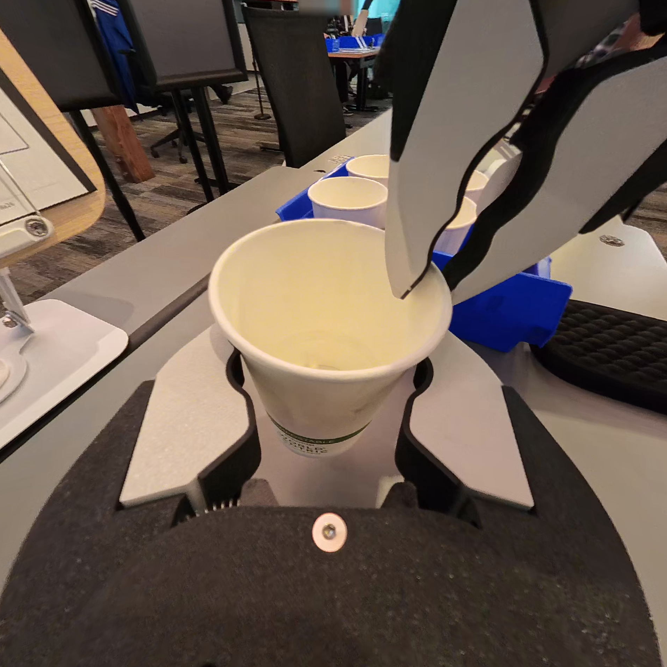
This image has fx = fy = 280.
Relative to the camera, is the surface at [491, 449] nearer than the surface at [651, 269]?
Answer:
yes
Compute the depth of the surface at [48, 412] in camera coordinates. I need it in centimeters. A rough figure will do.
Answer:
approx. 25 cm
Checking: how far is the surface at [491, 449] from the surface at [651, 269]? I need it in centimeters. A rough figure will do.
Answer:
approx. 56 cm
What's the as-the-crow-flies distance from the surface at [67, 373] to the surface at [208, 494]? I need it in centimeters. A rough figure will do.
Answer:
approx. 31 cm
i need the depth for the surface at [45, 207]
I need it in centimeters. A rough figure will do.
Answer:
approx. 21 cm
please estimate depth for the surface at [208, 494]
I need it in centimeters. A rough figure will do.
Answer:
approx. 6 cm
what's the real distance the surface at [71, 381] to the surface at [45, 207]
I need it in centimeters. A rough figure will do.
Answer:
approx. 16 cm
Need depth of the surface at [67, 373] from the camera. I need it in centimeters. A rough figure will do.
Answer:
approx. 28 cm
